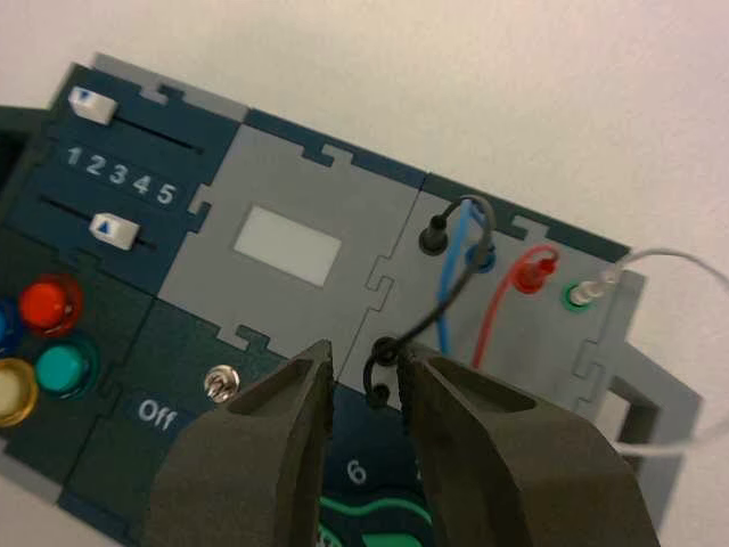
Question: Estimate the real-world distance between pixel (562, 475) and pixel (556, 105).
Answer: about 12.2 inches

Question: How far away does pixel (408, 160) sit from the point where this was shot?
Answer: about 12.9 inches

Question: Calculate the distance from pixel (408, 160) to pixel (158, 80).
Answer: about 6.3 inches

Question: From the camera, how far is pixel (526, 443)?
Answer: about 3.0 inches

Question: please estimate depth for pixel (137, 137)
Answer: about 9.8 inches

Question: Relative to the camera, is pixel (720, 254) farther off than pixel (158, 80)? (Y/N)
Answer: Y

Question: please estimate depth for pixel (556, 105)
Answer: about 12.9 inches

